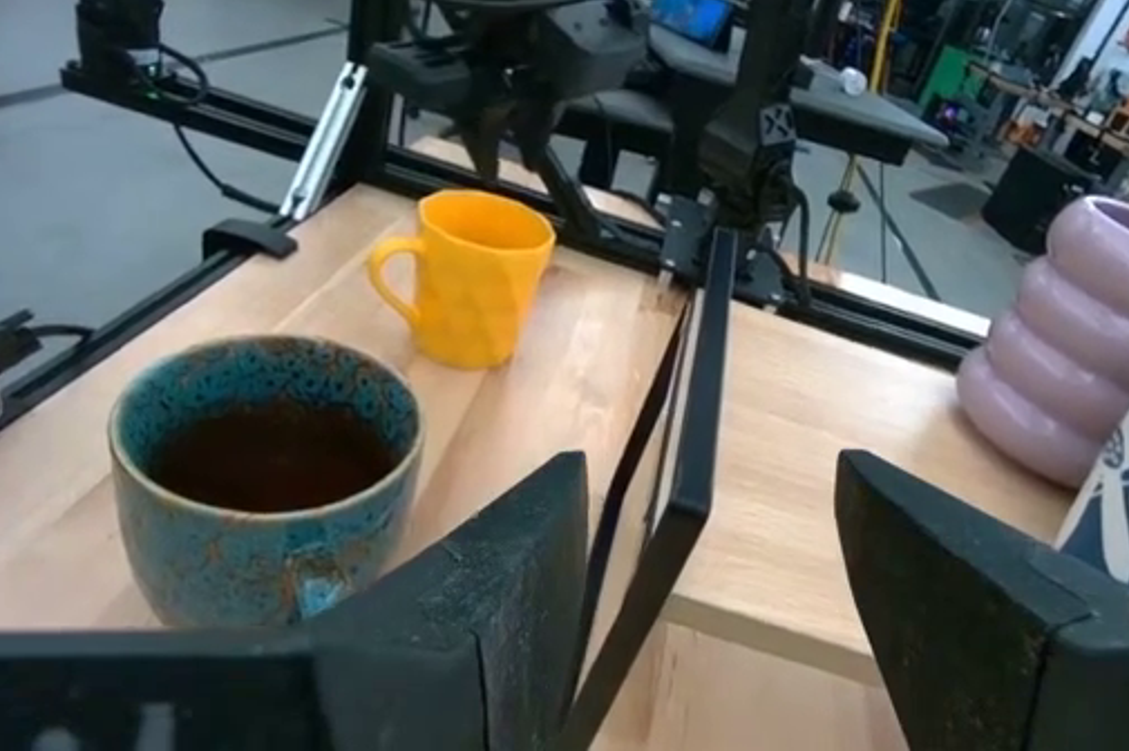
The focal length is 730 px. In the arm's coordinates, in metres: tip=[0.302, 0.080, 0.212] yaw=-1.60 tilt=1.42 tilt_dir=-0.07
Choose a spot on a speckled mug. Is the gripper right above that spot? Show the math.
Speckled mug: at (233, 568)
Going straight down, the gripper lands: below the picture
Gap right in the picture ≈ -0.106 m
Gap up in the picture ≈ 0.077 m
Picture right, in the arm's axes = (cos(yaw), sin(yaw)) = (cos(-1.60), sin(-1.60)) = (-0.029, -1.000)
Picture up, in the arm's axes = (-sin(yaw), cos(yaw)) = (1.000, -0.029)
Move = gap right * picture right + gap up * picture up = -0.106 * (-0.029, -1.000) + 0.077 * (1.000, -0.029) = (0.080, 0.104) m
Target = tip + move = (0.302, 0.080) + (0.080, 0.104) = (0.382, 0.184) m
Length of the move = sqrt(0.080^2 + 0.104^2) = 0.131 m
Lined up (within 0.02 m)? 0.131 >= 0.02, so no
